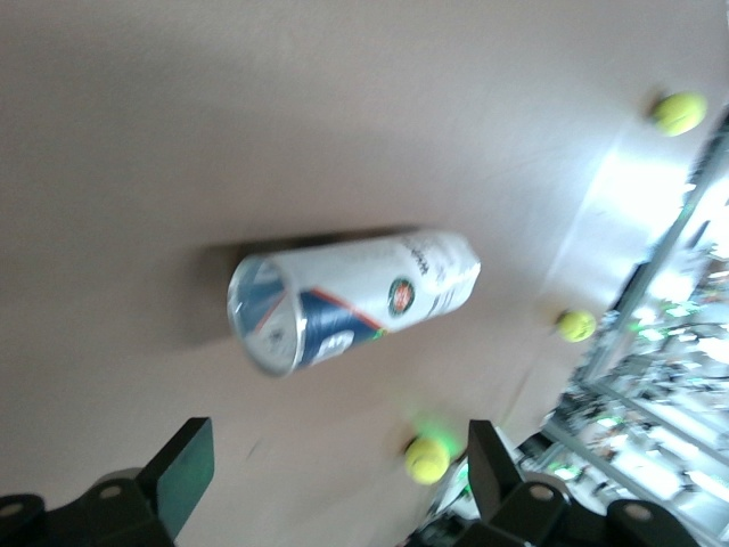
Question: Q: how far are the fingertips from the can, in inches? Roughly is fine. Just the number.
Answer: 5

